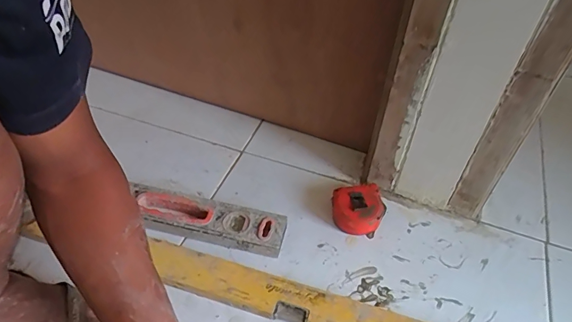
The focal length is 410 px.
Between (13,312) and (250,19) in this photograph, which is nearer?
(13,312)

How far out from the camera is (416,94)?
523mm

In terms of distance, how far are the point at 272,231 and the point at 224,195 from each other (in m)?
0.125

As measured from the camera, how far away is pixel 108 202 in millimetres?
389

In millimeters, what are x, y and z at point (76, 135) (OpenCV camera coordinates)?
(-194, -23, 377)

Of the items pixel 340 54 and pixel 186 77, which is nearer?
pixel 340 54

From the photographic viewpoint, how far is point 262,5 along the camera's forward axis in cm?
63.3

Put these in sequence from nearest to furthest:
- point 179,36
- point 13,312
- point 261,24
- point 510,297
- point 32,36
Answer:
point 32,36
point 13,312
point 510,297
point 261,24
point 179,36

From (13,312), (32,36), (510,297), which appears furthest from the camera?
(510,297)

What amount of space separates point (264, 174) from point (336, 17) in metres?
0.276

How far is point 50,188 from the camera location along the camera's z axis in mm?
382

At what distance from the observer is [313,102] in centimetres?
71.9

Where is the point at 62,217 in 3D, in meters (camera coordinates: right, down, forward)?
(-0.211, 0.053, 0.383)

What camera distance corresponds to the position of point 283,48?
669mm

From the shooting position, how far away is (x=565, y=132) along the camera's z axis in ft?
2.643

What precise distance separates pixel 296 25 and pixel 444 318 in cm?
46.6

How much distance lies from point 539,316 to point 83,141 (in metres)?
0.585

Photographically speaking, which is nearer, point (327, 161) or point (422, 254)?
point (422, 254)

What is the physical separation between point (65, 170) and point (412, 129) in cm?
42.4

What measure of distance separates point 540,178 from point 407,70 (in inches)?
16.55

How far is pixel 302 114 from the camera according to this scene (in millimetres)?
747

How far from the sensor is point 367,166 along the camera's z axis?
0.661m

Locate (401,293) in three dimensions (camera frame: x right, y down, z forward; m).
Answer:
(0.157, 0.180, 0.552)
